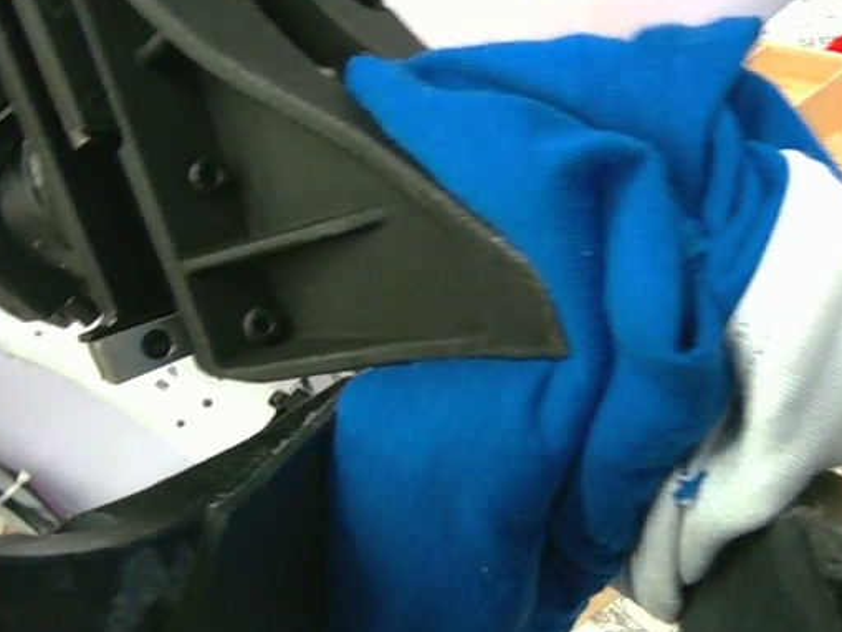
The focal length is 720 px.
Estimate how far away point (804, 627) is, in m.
0.064
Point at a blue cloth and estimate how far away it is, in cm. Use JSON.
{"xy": [606, 139], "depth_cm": 8.0}
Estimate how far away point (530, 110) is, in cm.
8.6
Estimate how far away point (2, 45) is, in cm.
12.9
